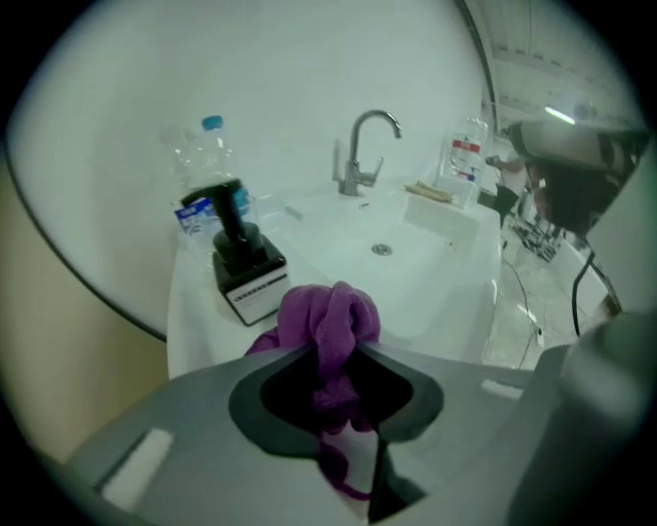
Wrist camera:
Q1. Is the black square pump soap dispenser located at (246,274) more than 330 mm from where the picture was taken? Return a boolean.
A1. false

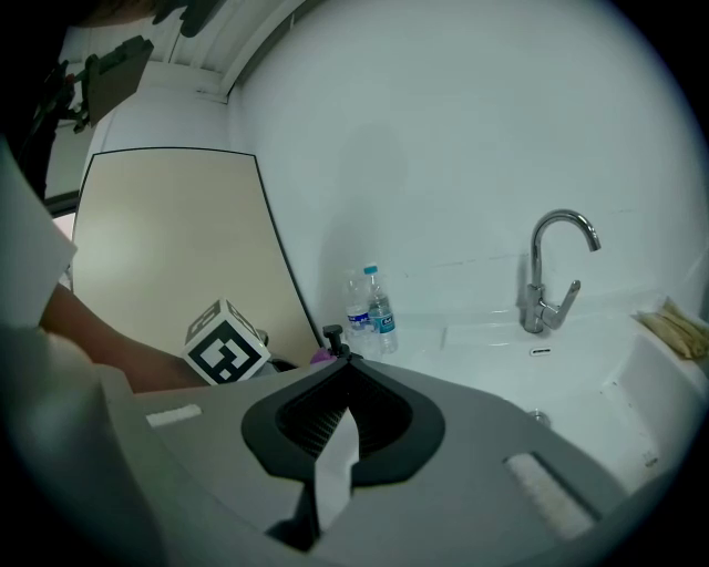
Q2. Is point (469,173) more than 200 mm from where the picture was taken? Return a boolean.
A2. true

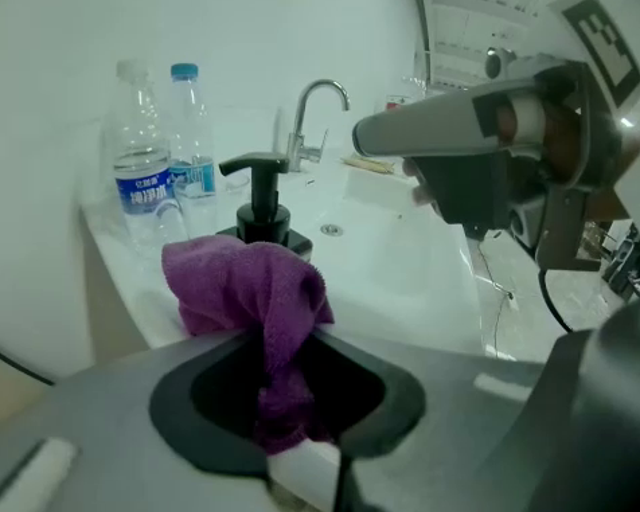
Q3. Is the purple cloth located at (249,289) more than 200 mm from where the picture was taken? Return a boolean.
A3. false

